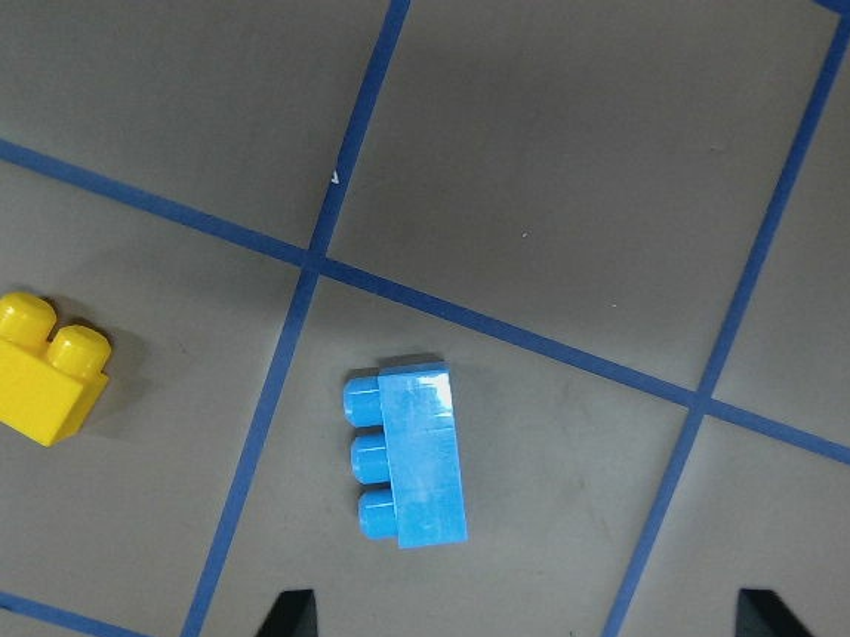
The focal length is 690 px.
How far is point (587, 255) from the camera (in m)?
0.392
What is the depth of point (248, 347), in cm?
38.1
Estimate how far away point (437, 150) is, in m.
0.377
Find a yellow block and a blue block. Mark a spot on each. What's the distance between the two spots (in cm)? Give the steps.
Yellow block: at (54, 381), depth ≈ 34.6 cm
Blue block: at (412, 458), depth ≈ 36.6 cm
Offset in the image plane ≈ 18.4 cm
Depth offset = 36.6 − 34.6 = 2.0 cm
Total distance = √(offset in the image plane² + depth offset²) = √(18.4² + 2.0²) = 18.5 cm
